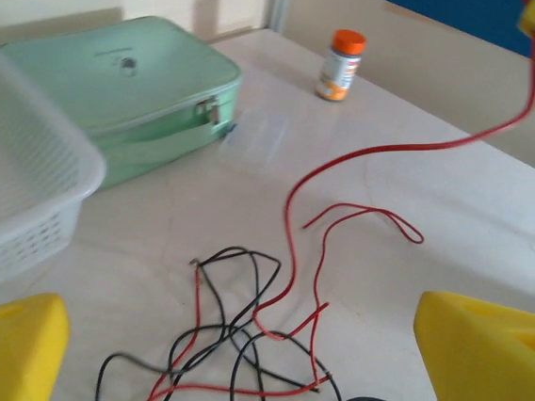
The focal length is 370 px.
Q: Verify: width of the orange-capped bottle seen at column 342, row 64 > 30 mm? True or false?
A: True
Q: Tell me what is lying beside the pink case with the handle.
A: The case with the handle is actually light green, and a white plastic basket is beside it.
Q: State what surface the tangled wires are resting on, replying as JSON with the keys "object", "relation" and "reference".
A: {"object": "tangled wires", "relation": "on", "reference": "white table"}
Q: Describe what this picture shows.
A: A white tabletop holds a tangle of red and black wires, a mint-green case, a white plastic basket and a small bottle with an orange cap, with yellow gripper fingers at the lower edges.
Q: From the image, estimate how long the orange-capped bottle seen at column 342, row 64 really is. (Unit: millimeters)
A: 113
